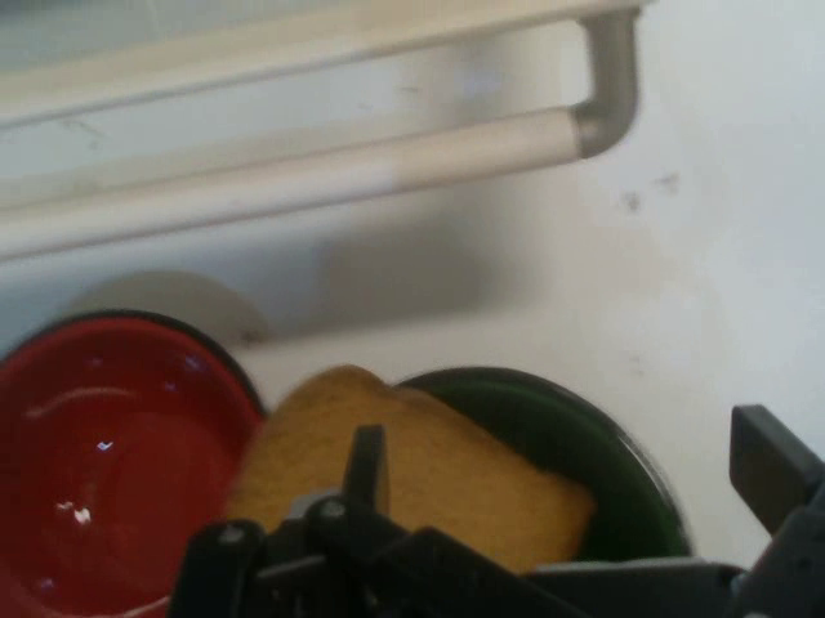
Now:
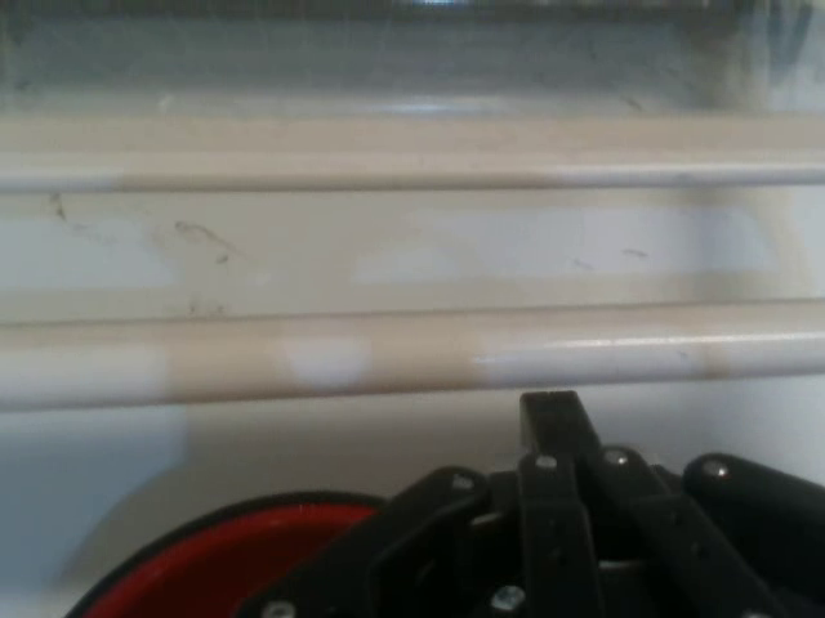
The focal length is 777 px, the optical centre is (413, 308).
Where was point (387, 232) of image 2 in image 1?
[212, 103]
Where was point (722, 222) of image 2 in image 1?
[487, 48]
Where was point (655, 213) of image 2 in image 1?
[429, 49]
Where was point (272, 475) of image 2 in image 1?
[132, 298]
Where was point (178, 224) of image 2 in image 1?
[62, 122]
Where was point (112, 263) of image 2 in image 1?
[21, 159]
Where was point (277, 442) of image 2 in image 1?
[135, 275]
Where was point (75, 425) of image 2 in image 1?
[8, 277]
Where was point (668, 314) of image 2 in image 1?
[217, 179]
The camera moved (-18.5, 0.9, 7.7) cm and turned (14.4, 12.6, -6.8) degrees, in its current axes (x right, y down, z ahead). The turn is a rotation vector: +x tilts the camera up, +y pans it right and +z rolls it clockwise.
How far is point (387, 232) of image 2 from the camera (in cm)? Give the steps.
Match in image 1: (212, 103)
Lens distortion: small
Without the rotation = (212, 103) rotated by (-14.4, -12.6, 6.8) degrees = (43, 261)
Shift in x = 43 - 387 = -344 px
Pixels from centre = 43 - 413 = -370 px
Depth = (focal length * move right - pixels from centre * move ahead) / shift = (777 * (-18.5) - (-370) * 7.7) / (-344) = (-14374.5 - (-2849)) / (-344) = -11525.5 / (-344) = 33.5 cm
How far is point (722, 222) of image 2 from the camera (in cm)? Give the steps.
Match in image 1: (487, 48)
Lens distortion: small
Without the rotation = (487, 48) rotated by (-14.4, -12.6, 6.8) degrees = (333, 253)
Shift in x = 333 - 722 = -389 px
Pixels from centre = 333 - 413 = -80 px
Depth = (focal length * move right - pixels from centre * move ahead) / shift = (777 * (-18.5) - (-80) * 7.7) / (-389) = (-14374.5 - (-616)) / (-389) = -13758.5 / (-389) = 35.4 cm
